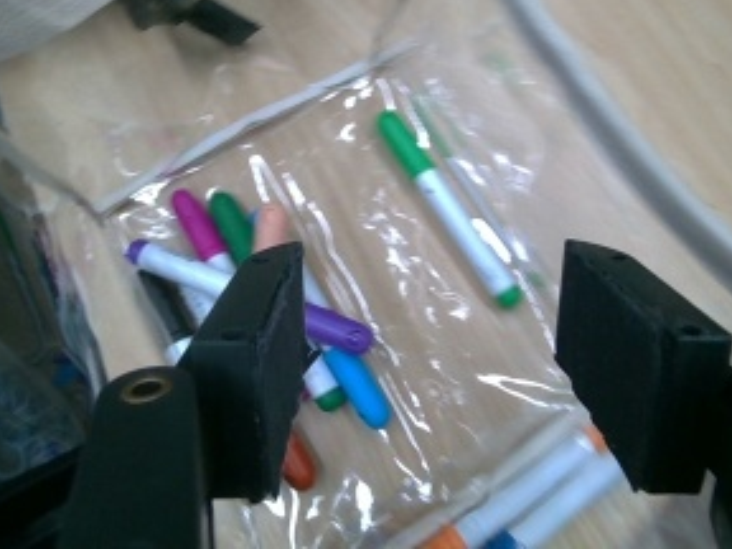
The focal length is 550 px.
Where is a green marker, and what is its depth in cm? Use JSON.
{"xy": [491, 273], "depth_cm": 29.9}
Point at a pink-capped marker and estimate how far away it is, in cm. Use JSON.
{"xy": [202, 230], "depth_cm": 29.9}
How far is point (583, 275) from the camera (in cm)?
9.2
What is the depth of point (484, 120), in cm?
34.1
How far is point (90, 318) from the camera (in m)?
0.299
